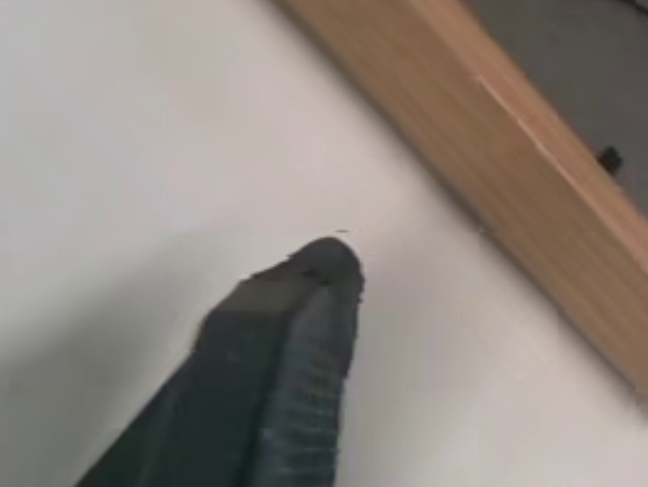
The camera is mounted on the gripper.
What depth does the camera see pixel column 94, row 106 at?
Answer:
Around 14.1 centimeters
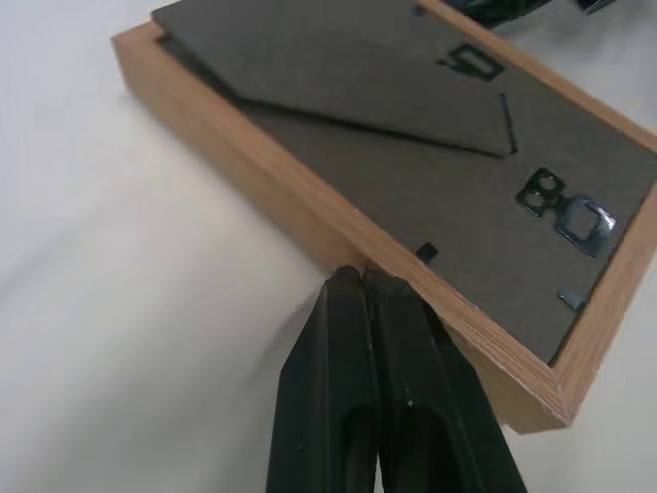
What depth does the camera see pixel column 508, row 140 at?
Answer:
Around 12.0 centimeters
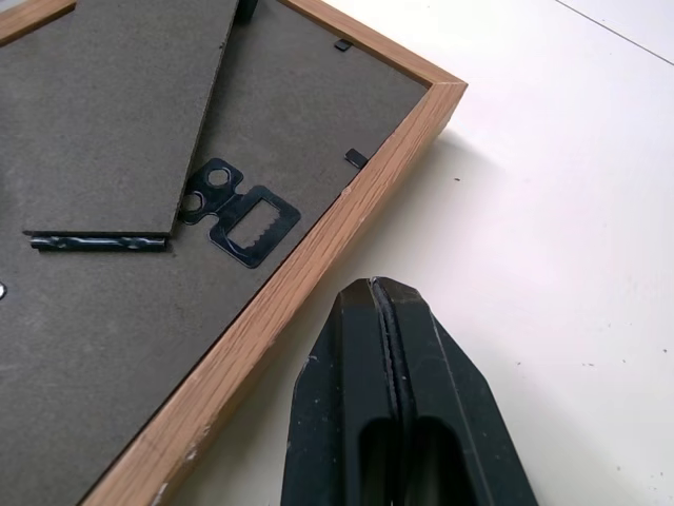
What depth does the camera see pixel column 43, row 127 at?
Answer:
Around 11.8 centimeters
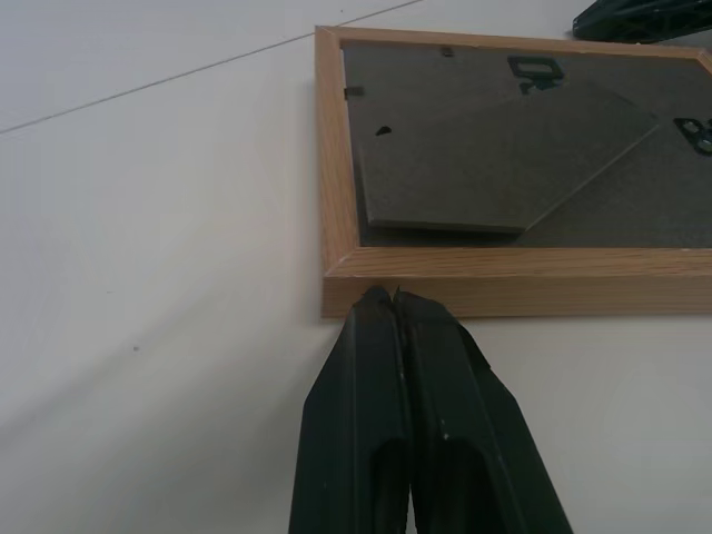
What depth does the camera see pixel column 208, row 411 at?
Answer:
Around 10.3 centimeters
